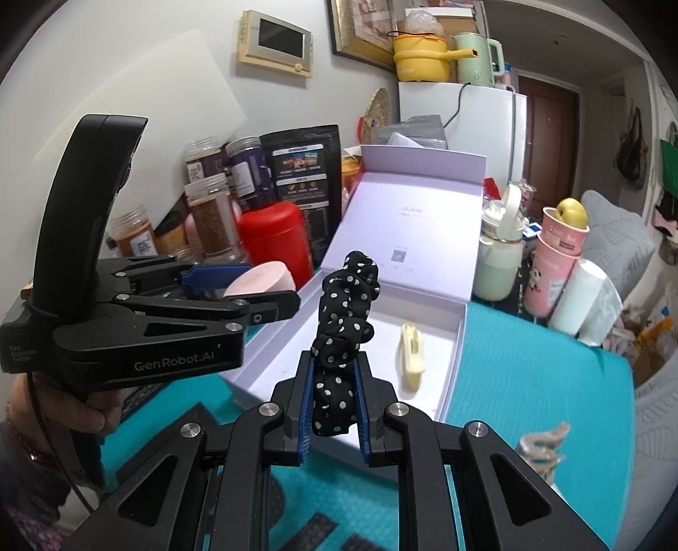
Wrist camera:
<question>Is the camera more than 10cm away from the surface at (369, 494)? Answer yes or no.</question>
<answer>yes</answer>
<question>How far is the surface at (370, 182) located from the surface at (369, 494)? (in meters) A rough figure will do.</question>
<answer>0.46</answer>
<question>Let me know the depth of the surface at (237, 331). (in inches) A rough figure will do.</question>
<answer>4</answer>
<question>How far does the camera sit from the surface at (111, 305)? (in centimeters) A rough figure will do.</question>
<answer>8</answer>
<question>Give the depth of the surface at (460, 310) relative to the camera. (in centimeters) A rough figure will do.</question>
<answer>31</answer>
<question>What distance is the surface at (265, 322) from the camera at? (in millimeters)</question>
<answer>141</answer>
